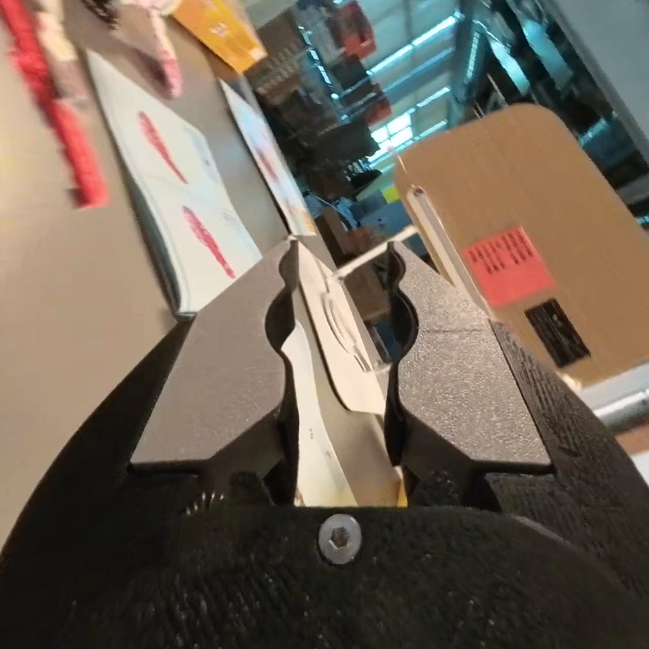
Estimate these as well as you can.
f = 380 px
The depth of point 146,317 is 7.7 inches.
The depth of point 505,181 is 16.9 inches.
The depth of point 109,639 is 1.9 inches.
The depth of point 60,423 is 5.5 inches.
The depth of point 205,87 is 16.8 inches.
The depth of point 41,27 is 5.0 inches.
